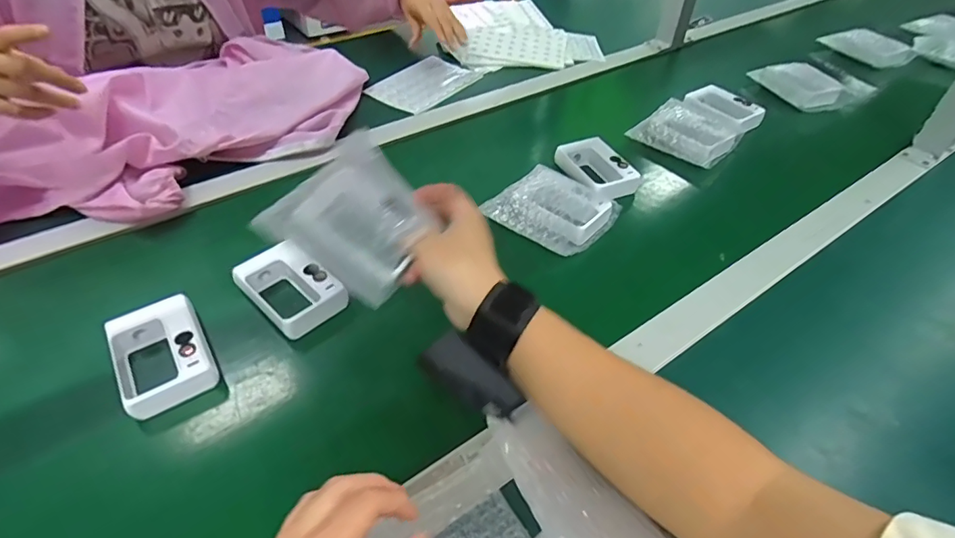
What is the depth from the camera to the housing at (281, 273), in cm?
47.1
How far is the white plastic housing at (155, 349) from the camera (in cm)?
42.1
